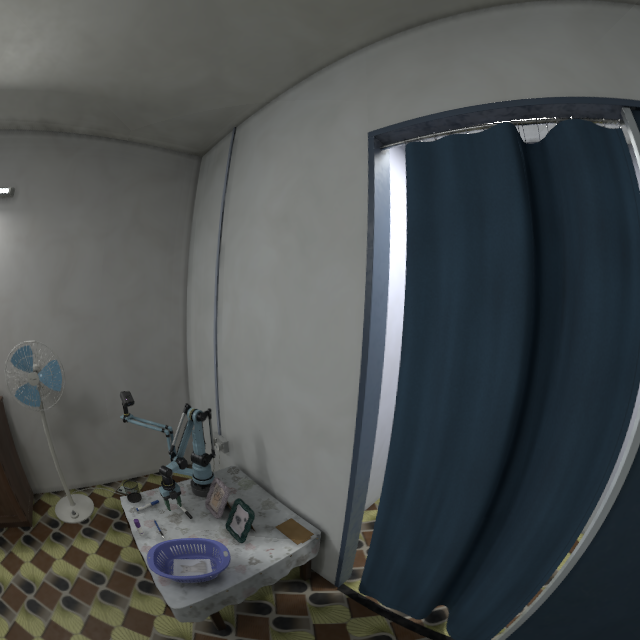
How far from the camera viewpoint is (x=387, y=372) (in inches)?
63.24

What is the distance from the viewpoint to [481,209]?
0.648m

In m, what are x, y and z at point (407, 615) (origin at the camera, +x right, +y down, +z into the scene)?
(0.424, 1.431, 0.759)

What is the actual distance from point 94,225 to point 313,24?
1.746 m

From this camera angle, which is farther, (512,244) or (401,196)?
(401,196)

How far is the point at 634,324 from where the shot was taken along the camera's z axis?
364mm

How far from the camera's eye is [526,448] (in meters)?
0.646

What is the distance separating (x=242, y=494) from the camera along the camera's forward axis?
4.132ft

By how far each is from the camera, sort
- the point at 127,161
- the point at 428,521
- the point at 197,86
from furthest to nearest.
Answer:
the point at 127,161, the point at 197,86, the point at 428,521

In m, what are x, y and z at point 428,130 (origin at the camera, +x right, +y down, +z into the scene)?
(0.360, -0.628, 0.732)

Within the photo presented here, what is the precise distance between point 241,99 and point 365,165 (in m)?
1.002

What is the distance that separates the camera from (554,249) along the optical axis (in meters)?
0.581

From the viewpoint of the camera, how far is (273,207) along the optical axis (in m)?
1.210

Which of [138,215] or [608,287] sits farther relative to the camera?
[138,215]

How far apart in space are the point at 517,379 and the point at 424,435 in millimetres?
343

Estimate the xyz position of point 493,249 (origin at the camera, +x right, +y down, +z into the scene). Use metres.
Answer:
(0.464, -0.189, 0.634)

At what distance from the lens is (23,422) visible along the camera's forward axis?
1.031 m

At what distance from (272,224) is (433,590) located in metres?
1.749

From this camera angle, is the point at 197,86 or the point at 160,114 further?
the point at 160,114

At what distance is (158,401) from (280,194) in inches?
68.32

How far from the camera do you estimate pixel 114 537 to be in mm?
1008

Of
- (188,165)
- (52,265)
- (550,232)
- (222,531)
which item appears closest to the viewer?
(550,232)

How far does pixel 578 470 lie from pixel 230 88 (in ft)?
6.919
